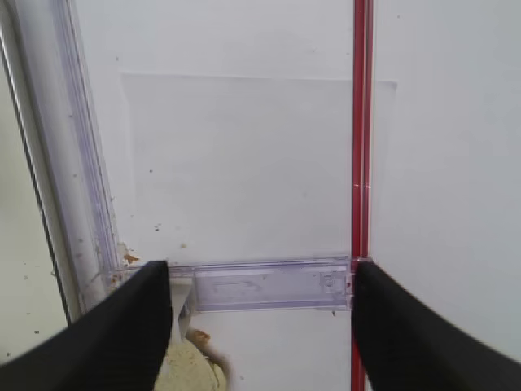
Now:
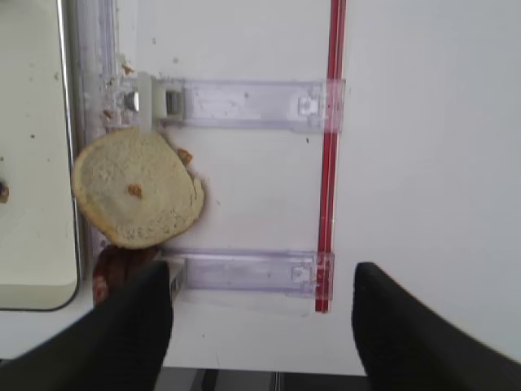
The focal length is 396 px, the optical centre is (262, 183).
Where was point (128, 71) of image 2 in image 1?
[131, 260]
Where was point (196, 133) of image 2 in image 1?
[212, 314]
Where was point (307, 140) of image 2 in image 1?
[333, 313]
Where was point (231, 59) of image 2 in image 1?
[245, 242]
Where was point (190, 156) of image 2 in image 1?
[208, 337]
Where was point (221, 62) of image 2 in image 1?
[233, 245]
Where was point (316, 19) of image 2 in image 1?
[339, 198]
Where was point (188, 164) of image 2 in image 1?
[205, 345]
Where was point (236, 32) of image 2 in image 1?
[249, 215]
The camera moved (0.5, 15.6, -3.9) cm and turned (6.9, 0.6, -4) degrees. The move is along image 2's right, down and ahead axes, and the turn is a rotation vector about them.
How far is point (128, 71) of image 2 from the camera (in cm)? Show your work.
Match in image 1: (131, 260)
Lens distortion: small
With the camera's turn undone = (131, 260) rotated by (-6.9, -0.6, 4) degrees = (115, 301)
Shift in y = 301 - 71 = 230 px
Pixels from centre = 301 - 183 = 118 px
Depth = (focal length * move down - pixels from centre * move ahead) / shift = (396 * 15.6 - 118 * (-3.9)) / 230 = (6177.6 - (-460.2)) / 230 = 6637.8 / 230 = 28.9 cm
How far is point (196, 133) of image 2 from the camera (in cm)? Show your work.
Match in image 1: (212, 314)
Lens distortion: small
With the camera's turn undone = (212, 314) rotated by (-6.9, -0.6, 4) degrees = (194, 365)
Shift in y = 365 - 133 = 232 px
Pixels from centre = 365 - 183 = 182 px
Depth = (focal length * move down - pixels from centre * move ahead) / shift = (396 * 15.6 - 182 * (-3.9)) / 232 = (6177.6 - (-709.8)) / 232 = 6887.4 / 232 = 29.7 cm
